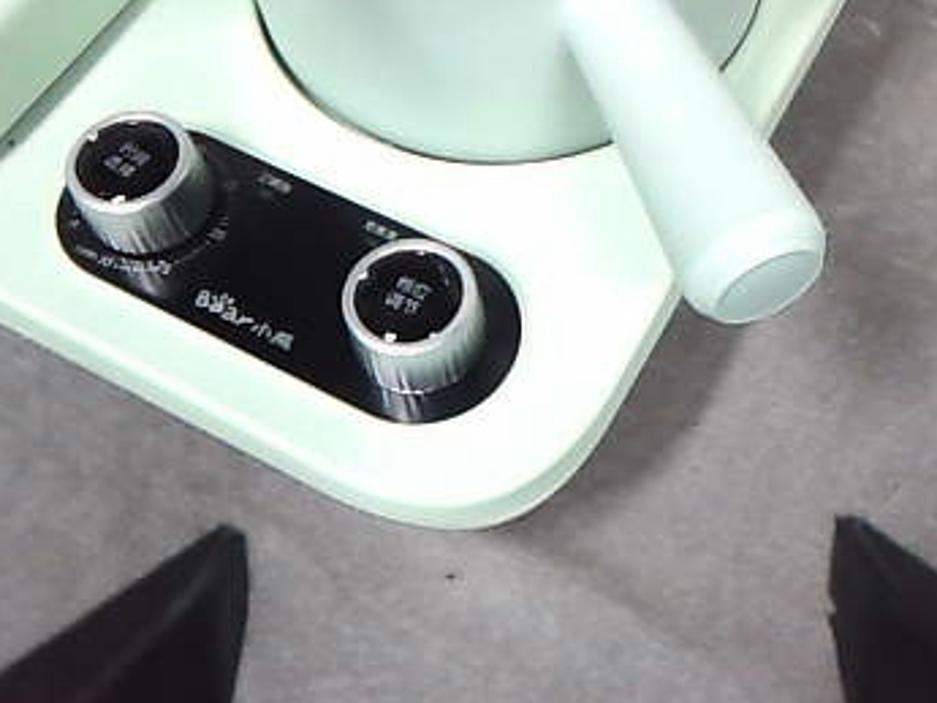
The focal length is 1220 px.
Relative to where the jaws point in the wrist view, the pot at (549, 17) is 0.024 m up.
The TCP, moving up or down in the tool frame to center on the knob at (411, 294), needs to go 0.040 m down.
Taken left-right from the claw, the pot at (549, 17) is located 0.004 m to the right.
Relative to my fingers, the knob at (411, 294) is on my left.
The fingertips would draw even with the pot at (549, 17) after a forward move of 0.184 m.
